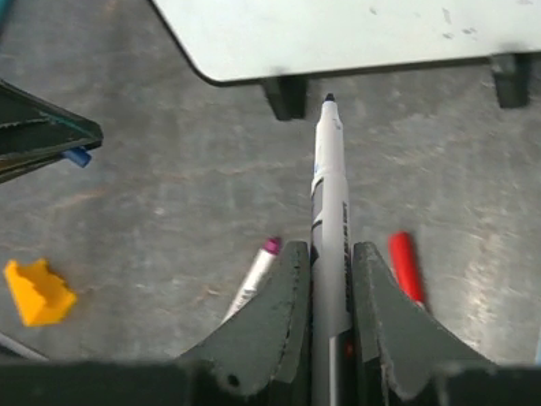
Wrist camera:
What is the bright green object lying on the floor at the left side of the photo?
It's yellow-orange, not green.

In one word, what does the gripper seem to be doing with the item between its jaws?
Grasping

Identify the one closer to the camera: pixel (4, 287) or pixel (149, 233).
pixel (149, 233)

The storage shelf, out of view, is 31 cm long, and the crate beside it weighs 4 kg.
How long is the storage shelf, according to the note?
31 cm

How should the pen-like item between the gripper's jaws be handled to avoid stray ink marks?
Hold it by the barrel and keep its exposed dark tip away from other surfaces.

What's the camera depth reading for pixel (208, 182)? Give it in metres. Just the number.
0.459

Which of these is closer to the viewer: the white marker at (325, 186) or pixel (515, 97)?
white marker at (325, 186)

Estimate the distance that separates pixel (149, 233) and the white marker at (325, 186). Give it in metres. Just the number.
0.367

